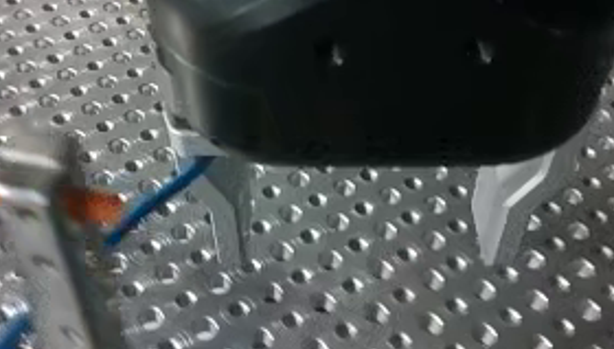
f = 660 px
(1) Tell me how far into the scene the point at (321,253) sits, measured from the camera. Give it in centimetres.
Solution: 26.4 cm.
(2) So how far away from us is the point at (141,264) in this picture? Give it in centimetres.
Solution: 25.3 cm.
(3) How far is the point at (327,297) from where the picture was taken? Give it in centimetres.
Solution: 25.0 cm.
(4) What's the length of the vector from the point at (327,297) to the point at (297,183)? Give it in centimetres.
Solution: 6.2 cm.
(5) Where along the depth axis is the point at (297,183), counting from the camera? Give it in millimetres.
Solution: 293 mm.
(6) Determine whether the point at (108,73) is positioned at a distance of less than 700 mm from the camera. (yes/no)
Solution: Yes.
